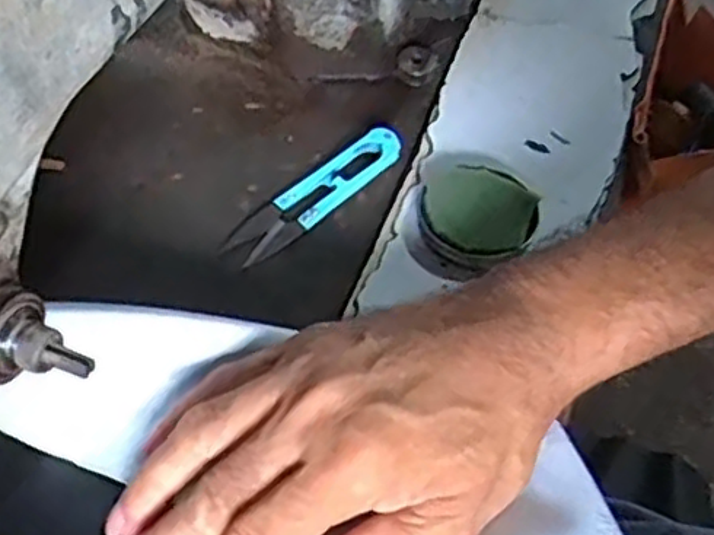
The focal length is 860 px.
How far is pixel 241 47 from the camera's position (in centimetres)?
46.6

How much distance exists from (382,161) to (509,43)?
0.111 metres

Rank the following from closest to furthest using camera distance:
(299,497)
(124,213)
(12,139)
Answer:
(12,139), (299,497), (124,213)

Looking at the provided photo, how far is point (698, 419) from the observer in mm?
1150

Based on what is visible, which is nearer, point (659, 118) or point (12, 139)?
point (12, 139)

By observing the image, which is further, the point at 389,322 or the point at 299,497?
the point at 389,322

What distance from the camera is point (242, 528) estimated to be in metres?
0.273

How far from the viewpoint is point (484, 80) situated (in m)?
0.452

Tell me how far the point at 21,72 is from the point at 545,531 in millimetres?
219

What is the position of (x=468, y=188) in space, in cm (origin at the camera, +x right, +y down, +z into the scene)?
(5.2, -3.6, 39.7)

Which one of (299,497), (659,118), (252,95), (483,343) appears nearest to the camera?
(299,497)

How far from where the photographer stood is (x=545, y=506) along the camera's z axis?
30.7 cm

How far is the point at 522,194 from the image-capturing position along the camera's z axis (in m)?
0.393

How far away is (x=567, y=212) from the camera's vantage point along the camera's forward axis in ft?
1.335

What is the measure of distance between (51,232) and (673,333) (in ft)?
0.907

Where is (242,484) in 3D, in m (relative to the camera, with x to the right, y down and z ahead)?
(-0.037, 0.071, 0.282)

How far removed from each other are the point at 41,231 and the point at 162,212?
0.182ft

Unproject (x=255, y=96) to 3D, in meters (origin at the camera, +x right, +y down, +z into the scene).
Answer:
(-0.052, -0.088, 0.452)

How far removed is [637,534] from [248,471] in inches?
12.49

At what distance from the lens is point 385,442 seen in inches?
10.68

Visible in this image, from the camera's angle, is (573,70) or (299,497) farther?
(573,70)

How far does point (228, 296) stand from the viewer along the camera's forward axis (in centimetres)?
38.2

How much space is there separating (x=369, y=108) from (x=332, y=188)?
0.227 ft
